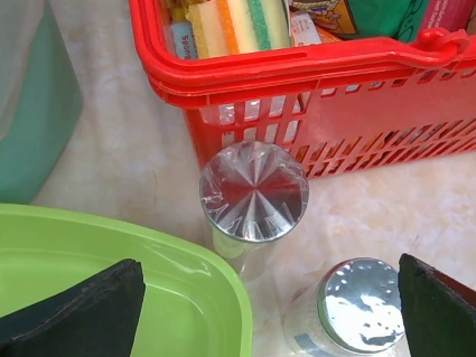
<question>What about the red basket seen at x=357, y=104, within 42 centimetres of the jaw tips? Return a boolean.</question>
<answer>true</answer>
